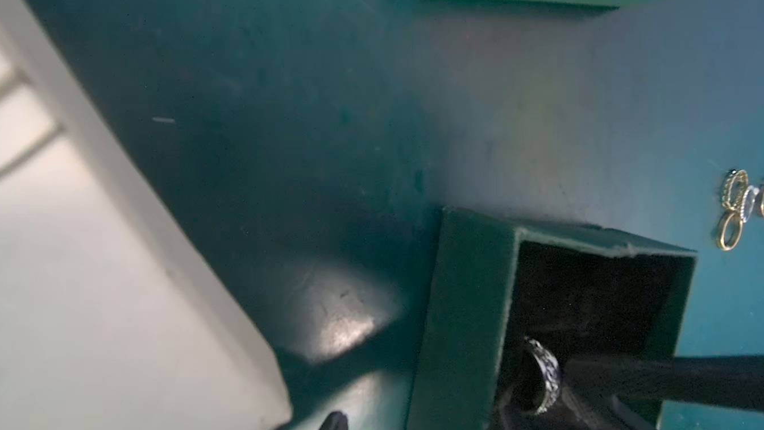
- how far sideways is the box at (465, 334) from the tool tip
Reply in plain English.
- The TCP must translate sideways to align with the box at (465, 334), by 1.1 cm right.
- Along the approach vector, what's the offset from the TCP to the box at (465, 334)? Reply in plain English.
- The box at (465, 334) lies ahead of the gripper tips, along the gripper axis, by 1.3 cm.
